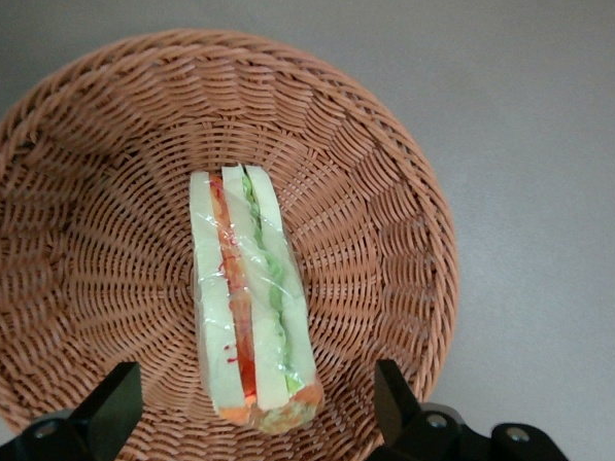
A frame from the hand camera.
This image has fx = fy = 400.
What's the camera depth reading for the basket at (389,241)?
about 26.2 centimetres
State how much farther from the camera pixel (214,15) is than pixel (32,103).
about 4.7 centimetres
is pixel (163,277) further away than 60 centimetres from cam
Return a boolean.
false
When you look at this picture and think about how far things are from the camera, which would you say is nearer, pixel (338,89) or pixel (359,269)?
pixel (338,89)
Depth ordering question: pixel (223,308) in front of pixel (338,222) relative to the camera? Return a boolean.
true
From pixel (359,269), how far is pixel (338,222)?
about 3.5 centimetres
